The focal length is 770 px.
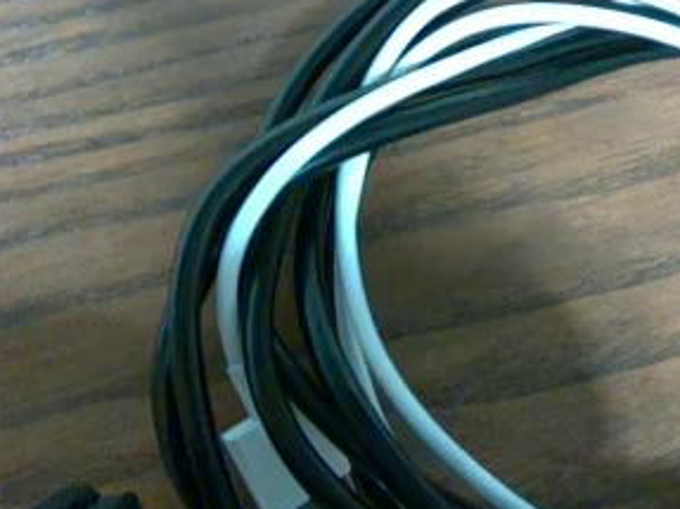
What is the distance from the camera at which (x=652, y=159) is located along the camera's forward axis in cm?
13.8

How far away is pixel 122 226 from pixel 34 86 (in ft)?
0.10

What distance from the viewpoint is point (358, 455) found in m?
0.10

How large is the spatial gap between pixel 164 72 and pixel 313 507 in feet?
0.26

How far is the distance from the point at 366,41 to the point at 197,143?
0.03 m

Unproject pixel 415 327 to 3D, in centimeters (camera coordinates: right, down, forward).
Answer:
(1.3, 1.2, 12.7)

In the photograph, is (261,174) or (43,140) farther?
(43,140)

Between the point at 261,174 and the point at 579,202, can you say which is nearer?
the point at 261,174

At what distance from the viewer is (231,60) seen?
0.14 metres

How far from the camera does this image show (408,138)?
0.452 feet

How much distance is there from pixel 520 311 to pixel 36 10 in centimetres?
10.0

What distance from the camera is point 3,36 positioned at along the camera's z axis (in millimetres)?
141

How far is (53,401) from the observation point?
0.12 metres

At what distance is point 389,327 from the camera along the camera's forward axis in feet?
0.42

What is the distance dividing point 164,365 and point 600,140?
86 millimetres

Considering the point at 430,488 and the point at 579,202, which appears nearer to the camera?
the point at 430,488

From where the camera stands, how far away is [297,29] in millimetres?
144

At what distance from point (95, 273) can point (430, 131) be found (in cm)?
6.1

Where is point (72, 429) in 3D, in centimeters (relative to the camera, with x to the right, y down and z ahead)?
(-4.0, 2.6, 12.0)

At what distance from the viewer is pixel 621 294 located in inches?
5.12

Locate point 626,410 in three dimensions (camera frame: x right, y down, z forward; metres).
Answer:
(0.048, 0.026, 0.124)
